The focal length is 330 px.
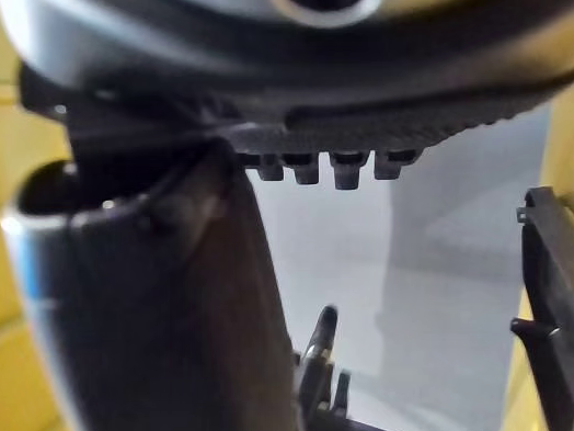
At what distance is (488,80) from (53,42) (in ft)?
0.27

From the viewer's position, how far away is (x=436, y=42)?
0.08 m

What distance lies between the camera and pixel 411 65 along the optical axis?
0.09 meters

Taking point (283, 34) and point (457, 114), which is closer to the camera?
point (457, 114)

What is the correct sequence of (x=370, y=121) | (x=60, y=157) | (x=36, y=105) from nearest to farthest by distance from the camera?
(x=36, y=105)
(x=370, y=121)
(x=60, y=157)

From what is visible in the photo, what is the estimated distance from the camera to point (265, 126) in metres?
0.07

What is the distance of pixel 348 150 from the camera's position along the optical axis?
3.38 inches

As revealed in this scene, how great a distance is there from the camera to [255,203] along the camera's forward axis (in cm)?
6.4

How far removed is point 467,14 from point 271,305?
3.42 inches

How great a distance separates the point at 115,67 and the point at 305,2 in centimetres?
5.0

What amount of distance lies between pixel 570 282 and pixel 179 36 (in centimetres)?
11.7

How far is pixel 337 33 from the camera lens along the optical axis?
0.287 ft

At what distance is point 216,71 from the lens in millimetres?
89

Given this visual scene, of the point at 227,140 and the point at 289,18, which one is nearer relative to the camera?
the point at 227,140

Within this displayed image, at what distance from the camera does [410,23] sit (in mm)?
85

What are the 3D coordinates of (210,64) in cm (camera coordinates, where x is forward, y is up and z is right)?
(8.9, 4.1, -2.1)

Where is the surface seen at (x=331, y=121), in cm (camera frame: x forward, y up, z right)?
(7.9, 2.3, 1.1)

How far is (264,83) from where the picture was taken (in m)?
0.09

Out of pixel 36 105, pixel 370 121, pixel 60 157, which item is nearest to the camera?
pixel 36 105

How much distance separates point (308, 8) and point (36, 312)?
0.09 metres

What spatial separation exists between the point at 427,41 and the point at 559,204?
2.26 inches

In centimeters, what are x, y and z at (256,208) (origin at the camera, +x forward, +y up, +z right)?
(6.4, 0.1, -0.6)
